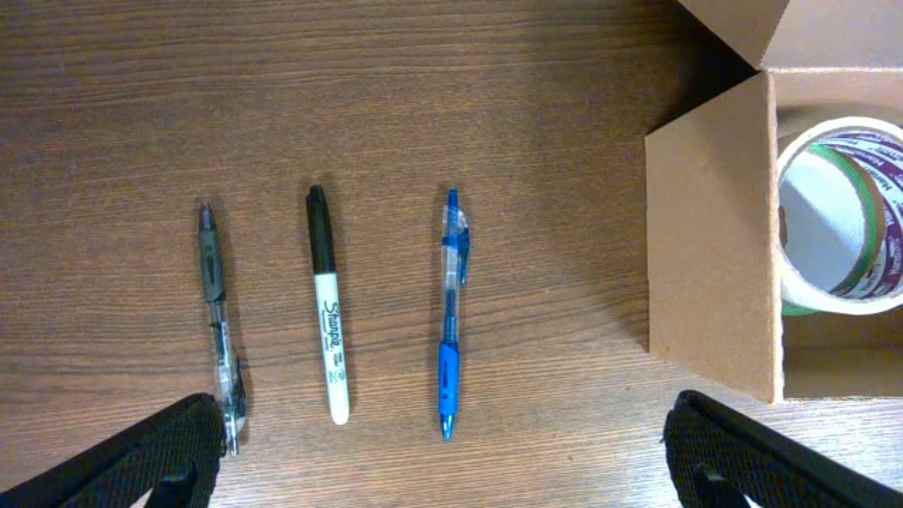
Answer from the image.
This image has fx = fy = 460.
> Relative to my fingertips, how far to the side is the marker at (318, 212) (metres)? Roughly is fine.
Left 0.08 metres
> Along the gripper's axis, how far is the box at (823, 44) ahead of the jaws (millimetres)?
128 millimetres
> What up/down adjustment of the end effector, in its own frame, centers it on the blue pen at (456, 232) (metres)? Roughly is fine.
Down 0.03 metres
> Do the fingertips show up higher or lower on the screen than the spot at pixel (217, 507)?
Higher
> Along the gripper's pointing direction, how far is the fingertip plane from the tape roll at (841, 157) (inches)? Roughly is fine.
6 inches
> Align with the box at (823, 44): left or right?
Right
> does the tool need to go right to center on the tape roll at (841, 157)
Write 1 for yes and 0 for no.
1
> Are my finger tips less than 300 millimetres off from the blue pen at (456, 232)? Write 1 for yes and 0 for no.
1
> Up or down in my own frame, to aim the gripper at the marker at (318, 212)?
Down
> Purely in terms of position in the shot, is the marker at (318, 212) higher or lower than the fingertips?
Higher
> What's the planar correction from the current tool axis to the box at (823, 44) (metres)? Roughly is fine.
Right 0.15 metres, then up 0.07 metres
